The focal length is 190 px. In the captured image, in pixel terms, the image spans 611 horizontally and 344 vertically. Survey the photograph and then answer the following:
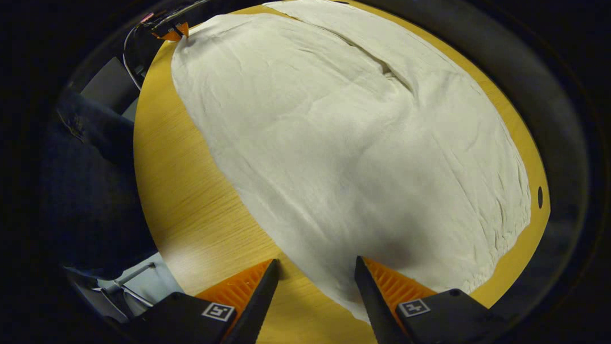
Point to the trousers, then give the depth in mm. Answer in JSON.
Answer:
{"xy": [347, 147], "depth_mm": 144}

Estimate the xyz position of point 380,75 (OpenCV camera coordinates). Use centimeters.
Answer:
(7.8, -12.1, 15.9)

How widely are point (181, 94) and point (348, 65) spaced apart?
0.208 m

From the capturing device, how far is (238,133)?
156 millimetres

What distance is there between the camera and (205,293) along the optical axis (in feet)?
0.237

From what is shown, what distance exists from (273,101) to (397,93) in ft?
0.405

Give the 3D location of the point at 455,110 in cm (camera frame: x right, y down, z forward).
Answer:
(16.7, -8.4, 14.2)

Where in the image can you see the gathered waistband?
[509,226]

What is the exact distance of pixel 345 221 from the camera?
13.4cm

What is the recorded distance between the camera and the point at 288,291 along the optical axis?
0.130 metres

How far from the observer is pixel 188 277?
13.4 cm

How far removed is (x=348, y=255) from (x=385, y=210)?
5.2cm

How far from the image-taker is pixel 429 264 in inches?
4.57

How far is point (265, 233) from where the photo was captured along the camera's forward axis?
0.464ft

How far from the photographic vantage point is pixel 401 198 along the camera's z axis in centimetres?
13.3

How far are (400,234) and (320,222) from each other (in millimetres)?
68
